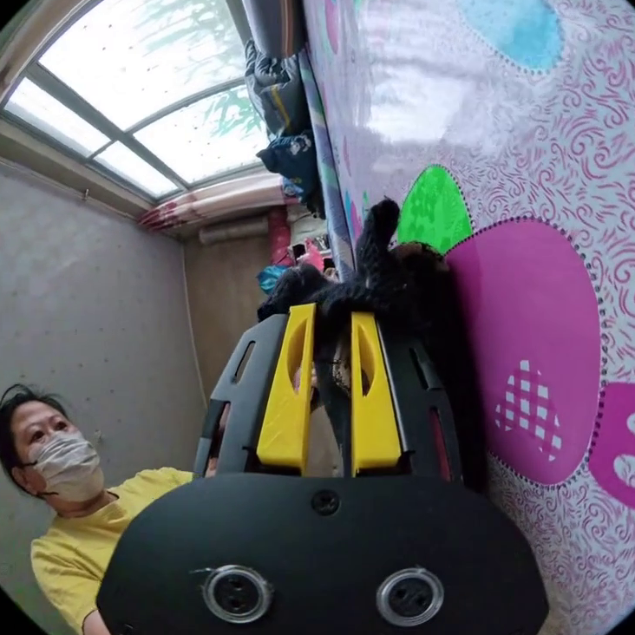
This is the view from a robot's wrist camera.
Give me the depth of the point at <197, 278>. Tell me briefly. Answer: 3.07 meters from the camera.
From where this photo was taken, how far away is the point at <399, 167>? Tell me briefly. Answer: About 0.18 meters from the camera.
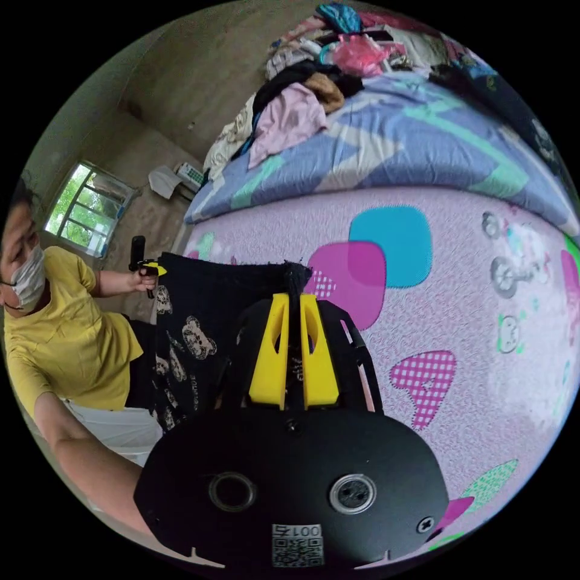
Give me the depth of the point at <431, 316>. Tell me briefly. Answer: 0.17 meters from the camera.
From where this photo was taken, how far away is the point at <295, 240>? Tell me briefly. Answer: About 0.31 meters from the camera.
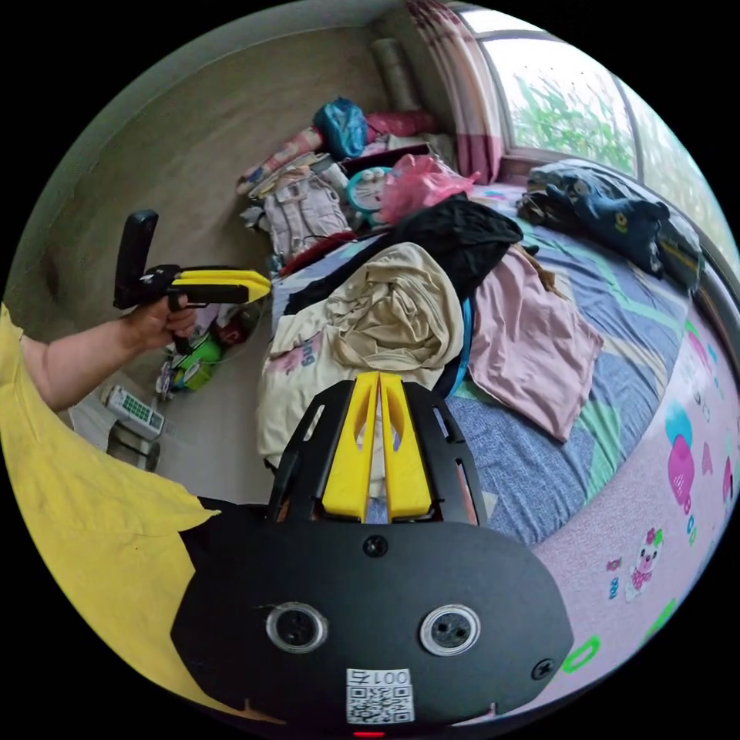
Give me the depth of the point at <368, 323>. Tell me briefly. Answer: 0.30 meters from the camera.
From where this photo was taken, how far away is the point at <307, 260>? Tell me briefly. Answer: About 0.79 meters from the camera.
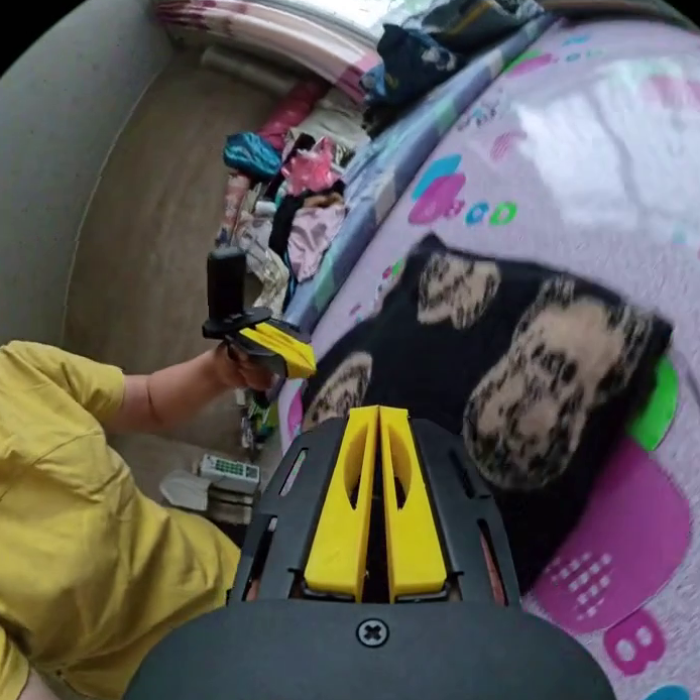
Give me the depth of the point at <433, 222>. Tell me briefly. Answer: 0.45 meters from the camera.
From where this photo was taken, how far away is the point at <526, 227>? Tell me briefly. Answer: About 0.27 meters from the camera.
